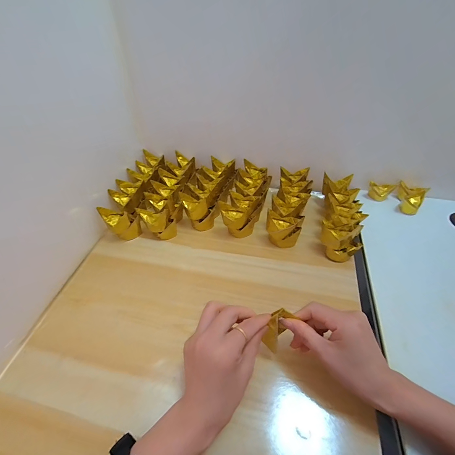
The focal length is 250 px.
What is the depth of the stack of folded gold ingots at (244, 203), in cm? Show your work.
Endpoints: (263, 167), (234, 237)
Real size ~ 15.2 cm
Size in pixels = sqrt((263 - 234)**2 + (237 - 167)**2) = 76 px
Depth = focal length * real size / size in pixels = 250 * 15.2 / 76 = 50.0 cm
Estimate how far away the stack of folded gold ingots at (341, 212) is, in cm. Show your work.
Endpoints: (345, 176), (343, 262)
Real size ~ 15.7 cm
Size in pixels = sqrt((345 - 343)**2 + (262 - 176)**2) = 86 px
Depth = focal length * real size / size in pixels = 250 * 15.7 / 86 = 45.6 cm
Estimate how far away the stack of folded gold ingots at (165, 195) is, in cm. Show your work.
Endpoints: (180, 153), (152, 234)
Real size ~ 17.7 cm
Size in pixels = sqrt((180 - 152)**2 + (234 - 153)**2) = 86 px
Depth = focal length * real size / size in pixels = 250 * 17.7 / 86 = 51.5 cm
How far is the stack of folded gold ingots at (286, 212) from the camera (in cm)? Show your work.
Endpoints: (303, 168), (281, 248)
Real size ~ 15.9 cm
Size in pixels = sqrt((303 - 281)**2 + (248 - 168)**2) = 83 px
Depth = focal length * real size / size in pixels = 250 * 15.9 / 83 = 47.9 cm
